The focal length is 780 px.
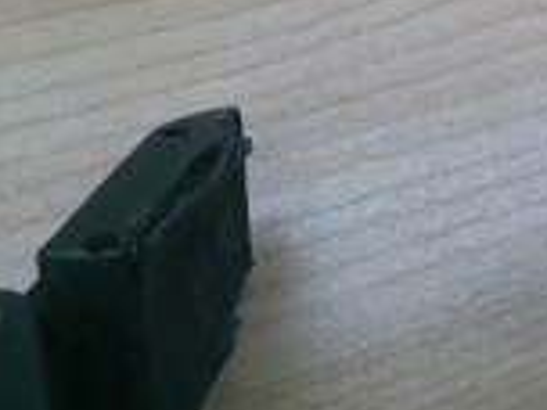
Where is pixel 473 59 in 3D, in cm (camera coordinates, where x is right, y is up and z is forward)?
(3.1, 2.3, 11.7)

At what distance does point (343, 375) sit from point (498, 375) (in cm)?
1.9

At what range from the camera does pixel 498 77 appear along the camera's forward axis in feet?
0.38

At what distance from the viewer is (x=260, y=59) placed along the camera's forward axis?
12.2 cm

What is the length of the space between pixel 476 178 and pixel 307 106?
28 mm

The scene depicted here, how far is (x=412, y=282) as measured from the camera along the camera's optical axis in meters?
0.10

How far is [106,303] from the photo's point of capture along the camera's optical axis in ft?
0.22

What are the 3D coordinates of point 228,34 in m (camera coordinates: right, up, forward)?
(-0.007, 0.027, 0.125)

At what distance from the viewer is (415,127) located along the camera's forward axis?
11.3 centimetres

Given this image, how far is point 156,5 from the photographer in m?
0.13

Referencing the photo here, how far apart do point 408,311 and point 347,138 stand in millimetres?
27

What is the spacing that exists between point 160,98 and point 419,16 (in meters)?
0.04

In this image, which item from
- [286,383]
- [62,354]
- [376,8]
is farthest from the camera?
[376,8]

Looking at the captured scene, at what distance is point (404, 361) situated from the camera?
10.0 centimetres

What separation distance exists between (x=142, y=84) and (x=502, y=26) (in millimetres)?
57

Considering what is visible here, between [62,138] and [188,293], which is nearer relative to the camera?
[188,293]

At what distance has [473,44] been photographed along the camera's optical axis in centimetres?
11.8

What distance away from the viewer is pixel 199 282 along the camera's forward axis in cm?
7.9

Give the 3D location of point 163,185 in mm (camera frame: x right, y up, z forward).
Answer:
(-10, 2, 77)

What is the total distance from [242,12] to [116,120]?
0.086ft

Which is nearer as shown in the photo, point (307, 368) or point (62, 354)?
point (62, 354)

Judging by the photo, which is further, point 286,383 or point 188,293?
point 286,383

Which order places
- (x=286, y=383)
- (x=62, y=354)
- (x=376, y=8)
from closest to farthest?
(x=62, y=354), (x=286, y=383), (x=376, y=8)
